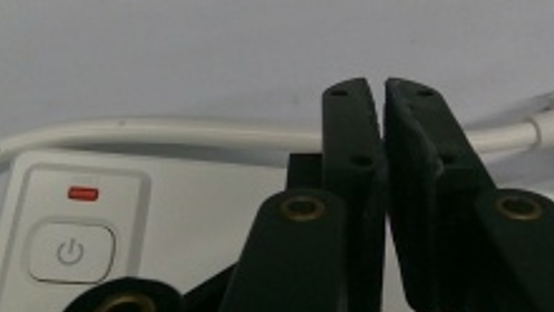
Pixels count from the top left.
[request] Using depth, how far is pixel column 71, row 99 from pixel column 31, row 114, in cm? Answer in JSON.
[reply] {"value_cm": 1.2}
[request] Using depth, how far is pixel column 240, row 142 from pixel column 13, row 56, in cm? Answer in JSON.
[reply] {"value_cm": 7.7}
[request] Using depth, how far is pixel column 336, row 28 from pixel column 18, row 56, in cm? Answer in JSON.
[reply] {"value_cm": 10.1}
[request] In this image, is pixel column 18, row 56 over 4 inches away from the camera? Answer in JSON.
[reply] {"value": true}
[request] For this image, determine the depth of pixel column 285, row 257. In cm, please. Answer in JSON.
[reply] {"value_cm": 6.6}
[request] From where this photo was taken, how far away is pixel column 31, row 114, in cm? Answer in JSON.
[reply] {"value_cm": 17.1}
